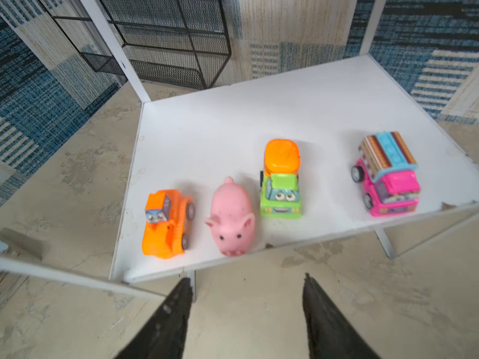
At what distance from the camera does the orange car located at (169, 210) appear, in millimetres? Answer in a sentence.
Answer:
The z-distance from the camera to the orange car located at (169, 210) is 143 mm.
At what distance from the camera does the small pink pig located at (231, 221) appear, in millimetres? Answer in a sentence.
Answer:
The z-distance from the camera to the small pink pig located at (231, 221) is 132 mm.
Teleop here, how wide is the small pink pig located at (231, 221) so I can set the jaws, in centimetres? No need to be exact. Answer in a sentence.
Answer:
The small pink pig located at (231, 221) is approximately 3 cm in width.
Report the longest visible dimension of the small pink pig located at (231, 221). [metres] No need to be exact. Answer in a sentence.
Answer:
At its longest, the small pink pig located at (231, 221) measures roughly 0.04 m.
